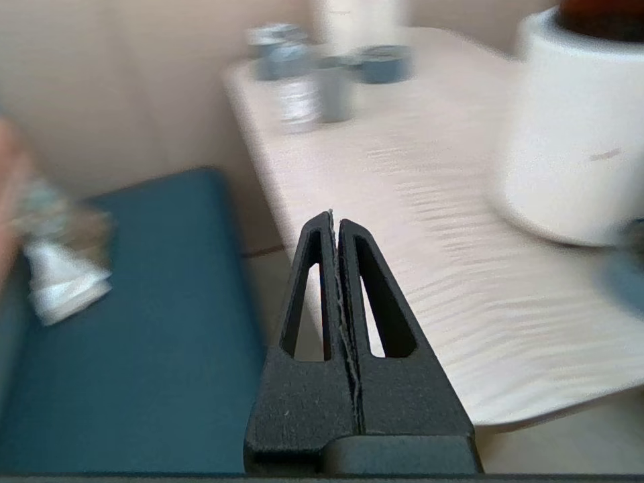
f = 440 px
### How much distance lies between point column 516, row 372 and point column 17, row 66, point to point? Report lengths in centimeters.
133.3 centimeters

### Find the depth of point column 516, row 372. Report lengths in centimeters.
44.4 centimeters

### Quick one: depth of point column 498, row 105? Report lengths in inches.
35.6 inches

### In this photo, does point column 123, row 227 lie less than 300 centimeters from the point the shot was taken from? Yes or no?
yes

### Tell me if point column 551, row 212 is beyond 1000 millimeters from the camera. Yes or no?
no

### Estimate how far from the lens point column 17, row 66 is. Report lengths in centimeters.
109.9 centimeters

